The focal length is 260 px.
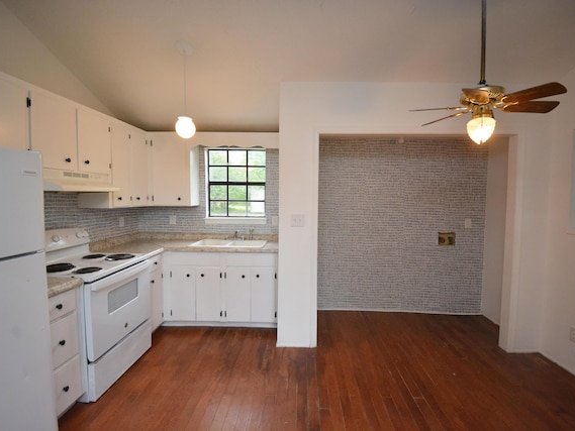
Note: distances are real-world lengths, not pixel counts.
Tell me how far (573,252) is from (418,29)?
2308 millimetres

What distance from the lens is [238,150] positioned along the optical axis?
3.65 metres

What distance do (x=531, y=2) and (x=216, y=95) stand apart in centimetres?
268

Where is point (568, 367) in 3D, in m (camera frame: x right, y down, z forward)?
(2.45, 1.33, 2.25)

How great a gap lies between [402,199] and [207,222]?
258 centimetres

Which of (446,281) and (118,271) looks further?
(446,281)

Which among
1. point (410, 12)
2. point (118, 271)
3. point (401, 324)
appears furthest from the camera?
point (401, 324)

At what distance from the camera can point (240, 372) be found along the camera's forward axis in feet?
7.38

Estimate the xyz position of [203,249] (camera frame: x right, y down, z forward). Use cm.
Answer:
(-93, 38, 294)

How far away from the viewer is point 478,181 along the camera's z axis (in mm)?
3281

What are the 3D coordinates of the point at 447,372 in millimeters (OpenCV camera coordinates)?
(1369, 1353, 2236)

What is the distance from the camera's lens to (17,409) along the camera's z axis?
1.28 metres

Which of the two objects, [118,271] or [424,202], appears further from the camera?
[424,202]

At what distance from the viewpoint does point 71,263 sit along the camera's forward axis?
2.28 m

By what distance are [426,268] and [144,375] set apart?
10.8ft

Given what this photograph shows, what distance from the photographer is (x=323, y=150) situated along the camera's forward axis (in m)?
3.41

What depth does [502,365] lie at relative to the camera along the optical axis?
2.33 metres

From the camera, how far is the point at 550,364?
2335 mm

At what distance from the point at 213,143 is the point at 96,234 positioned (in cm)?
164

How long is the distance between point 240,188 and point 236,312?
161cm

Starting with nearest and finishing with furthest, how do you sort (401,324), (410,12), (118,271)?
(410,12) < (118,271) < (401,324)

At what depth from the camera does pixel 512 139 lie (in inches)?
98.6

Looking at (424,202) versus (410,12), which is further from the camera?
(424,202)
